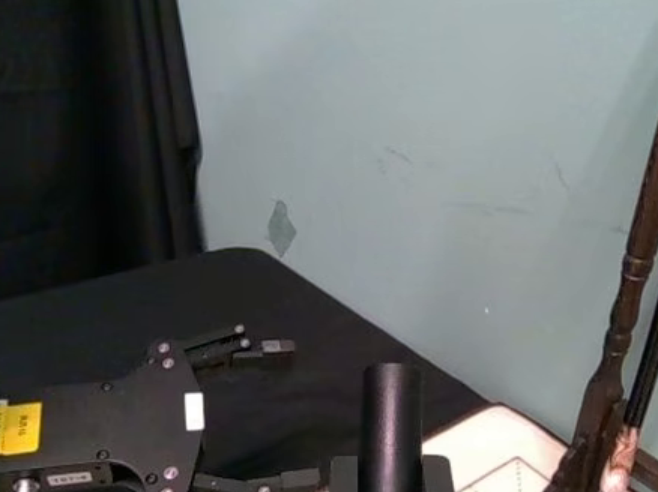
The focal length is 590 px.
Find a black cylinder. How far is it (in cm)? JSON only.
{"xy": [389, 453], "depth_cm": 15.9}
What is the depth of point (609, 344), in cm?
28.3
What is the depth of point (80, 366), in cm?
54.7
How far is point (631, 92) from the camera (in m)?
0.350
